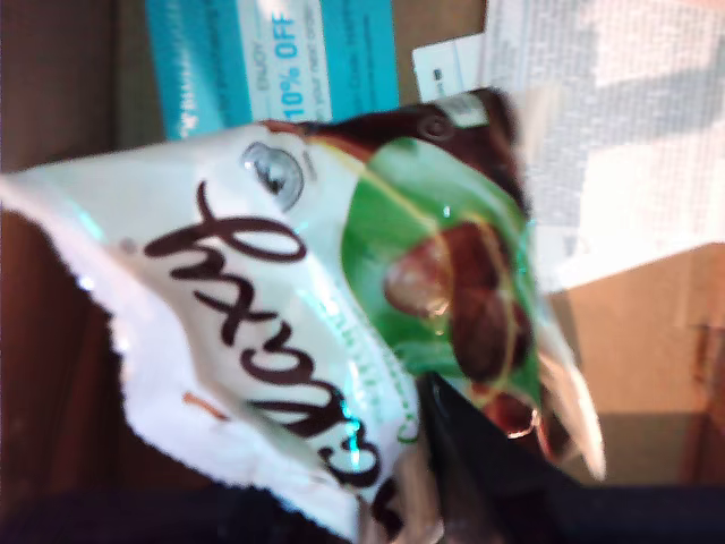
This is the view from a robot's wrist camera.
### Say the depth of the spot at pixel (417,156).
10.9 cm from the camera.

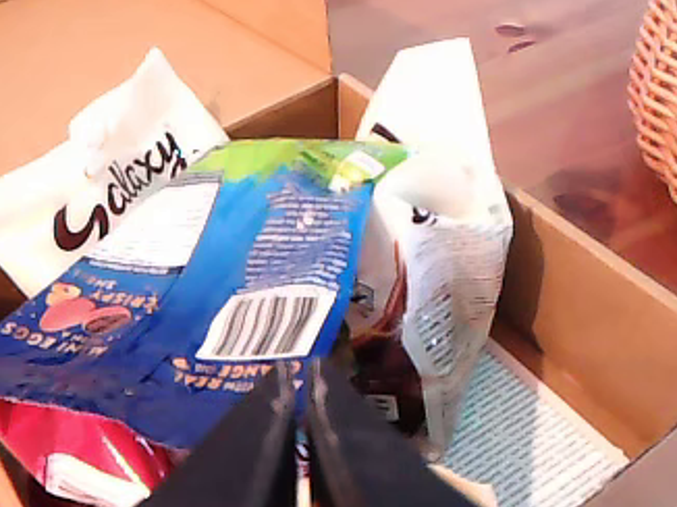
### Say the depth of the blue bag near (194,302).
26.3 cm from the camera.

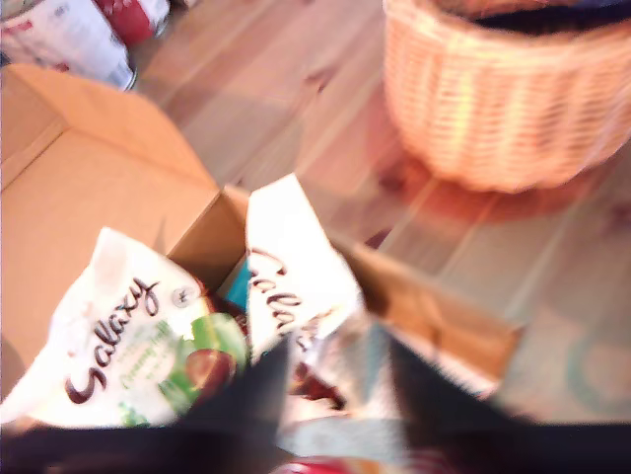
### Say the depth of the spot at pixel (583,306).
26.8 cm from the camera.

